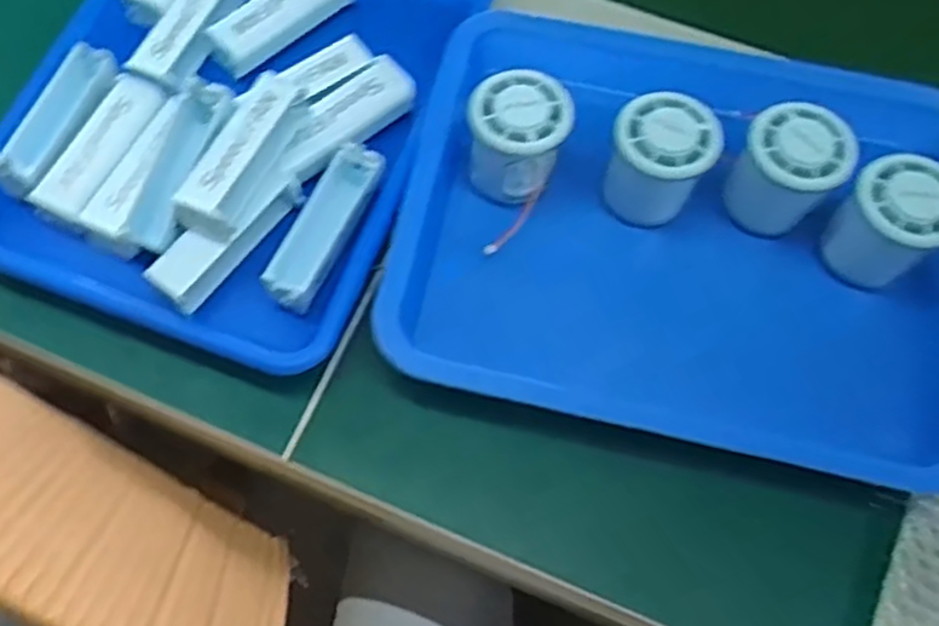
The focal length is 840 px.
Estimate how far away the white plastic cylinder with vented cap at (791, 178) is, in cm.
49.4
